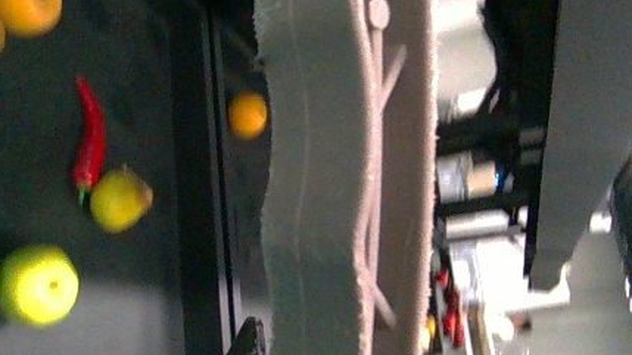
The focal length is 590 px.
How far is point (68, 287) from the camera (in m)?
0.60
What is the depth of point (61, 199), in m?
0.69
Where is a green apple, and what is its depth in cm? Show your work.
Location: (39, 292)
Edge pixels: (34, 326), (43, 245)
Apparent size = √((43 - 34)² + (326 - 245)²) = 81 px
Actual size ≈ 8.1 cm
Distance from the camera = focal length · actual size / apparent size = 590 · 8.1 / 81 = 59.0 cm
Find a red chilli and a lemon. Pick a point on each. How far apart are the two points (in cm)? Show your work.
Red chilli: at (87, 170), depth ≈ 72.6 cm
Lemon: at (120, 199), depth ≈ 75.6 cm
Difference in the image plane ≈ 4.9 cm
Depth difference = 75.6 - 72.6 = 3.0 cm
Straight-line distance = √(difference in the image plane² + depth difference²) = √(4.9² + 3.0²) = 5.7 cm
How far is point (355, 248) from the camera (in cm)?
6.2
